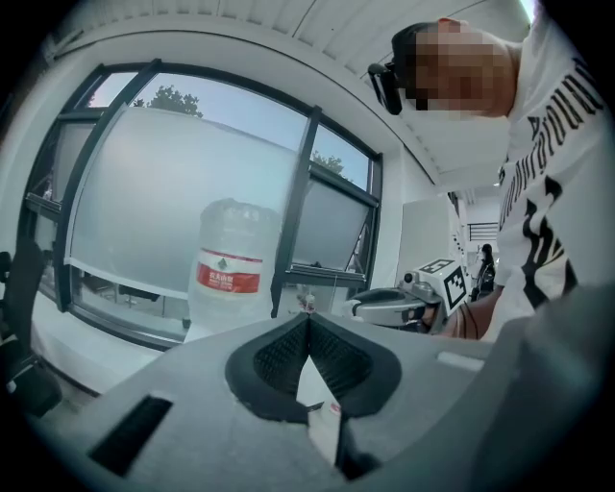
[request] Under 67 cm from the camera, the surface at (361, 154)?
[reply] Nope.
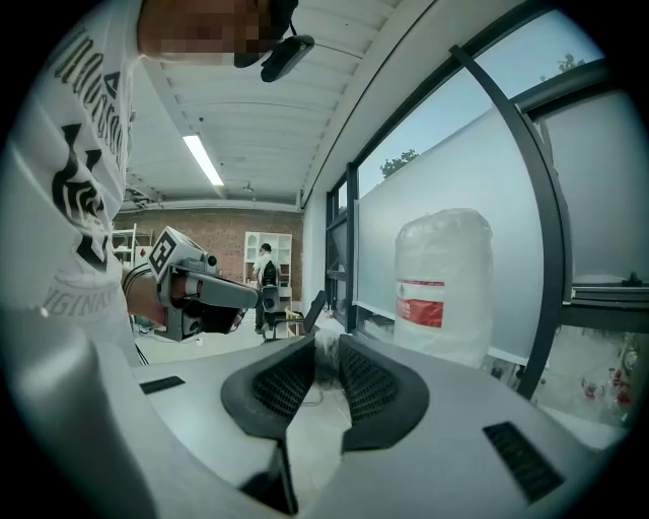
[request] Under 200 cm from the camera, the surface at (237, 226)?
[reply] Nope.
